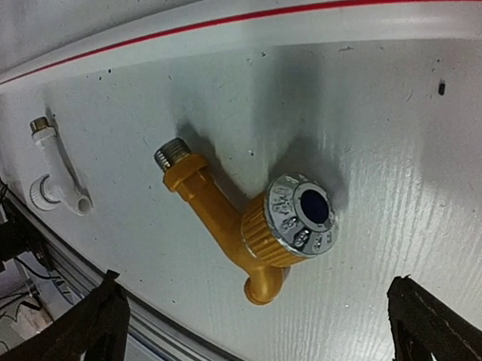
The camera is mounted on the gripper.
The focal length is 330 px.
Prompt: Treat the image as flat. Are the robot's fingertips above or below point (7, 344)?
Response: Above

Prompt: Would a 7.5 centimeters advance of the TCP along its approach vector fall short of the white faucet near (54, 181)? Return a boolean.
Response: True

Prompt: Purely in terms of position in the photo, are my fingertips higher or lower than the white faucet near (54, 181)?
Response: Lower

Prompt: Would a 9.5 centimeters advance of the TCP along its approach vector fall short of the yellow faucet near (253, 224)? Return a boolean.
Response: False

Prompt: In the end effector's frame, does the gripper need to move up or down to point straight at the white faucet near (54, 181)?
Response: Down

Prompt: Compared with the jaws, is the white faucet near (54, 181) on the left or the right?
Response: Left!

